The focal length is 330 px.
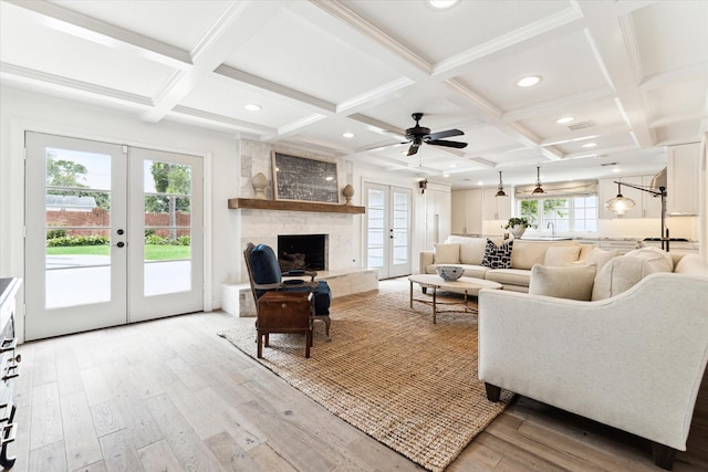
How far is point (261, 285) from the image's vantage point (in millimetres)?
3066

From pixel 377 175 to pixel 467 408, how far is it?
206 inches

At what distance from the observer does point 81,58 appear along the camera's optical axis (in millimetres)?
2539

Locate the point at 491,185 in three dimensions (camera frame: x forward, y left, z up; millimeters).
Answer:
(9016, -3725, 1376)

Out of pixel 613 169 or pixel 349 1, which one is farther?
pixel 613 169

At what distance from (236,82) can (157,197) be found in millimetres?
1923

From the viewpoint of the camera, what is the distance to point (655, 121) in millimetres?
3779

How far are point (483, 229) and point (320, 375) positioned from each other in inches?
311

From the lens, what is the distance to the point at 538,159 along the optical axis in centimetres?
588

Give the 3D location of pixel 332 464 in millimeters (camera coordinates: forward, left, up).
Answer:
(1553, 100, -1067)

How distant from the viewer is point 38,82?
2807mm

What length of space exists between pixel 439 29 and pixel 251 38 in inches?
49.0

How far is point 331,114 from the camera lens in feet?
11.6

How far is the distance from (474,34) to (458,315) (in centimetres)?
301

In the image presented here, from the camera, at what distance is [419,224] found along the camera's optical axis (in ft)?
25.4

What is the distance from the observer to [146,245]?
383 centimetres

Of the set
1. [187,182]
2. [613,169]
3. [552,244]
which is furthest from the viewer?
[613,169]

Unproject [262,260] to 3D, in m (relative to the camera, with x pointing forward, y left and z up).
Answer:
(3.09, 0.85, -0.23)

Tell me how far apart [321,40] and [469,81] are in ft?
4.49

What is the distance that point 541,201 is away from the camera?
28.1 ft

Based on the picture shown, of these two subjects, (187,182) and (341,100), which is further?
(187,182)

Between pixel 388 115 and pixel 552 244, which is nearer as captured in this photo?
pixel 388 115

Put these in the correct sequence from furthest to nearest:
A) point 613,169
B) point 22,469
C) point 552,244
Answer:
1. point 613,169
2. point 552,244
3. point 22,469
